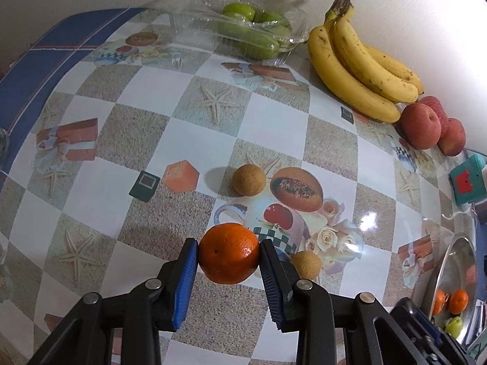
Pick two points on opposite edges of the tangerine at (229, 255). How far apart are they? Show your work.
Physical size: about 3.6 cm
Edge pixels: (229, 222), (229, 285)
Apparent size = 285 - 222 = 63 px
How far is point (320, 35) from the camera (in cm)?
19.8
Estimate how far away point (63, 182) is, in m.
0.16
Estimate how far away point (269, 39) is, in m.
0.20
